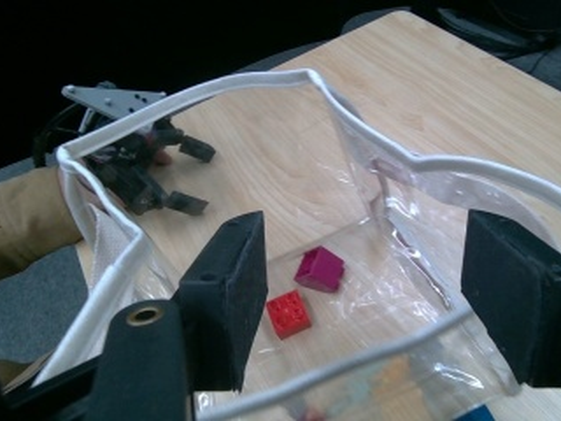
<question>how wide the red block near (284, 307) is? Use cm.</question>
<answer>2.9</answer>
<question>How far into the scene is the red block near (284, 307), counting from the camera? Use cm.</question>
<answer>33.6</answer>
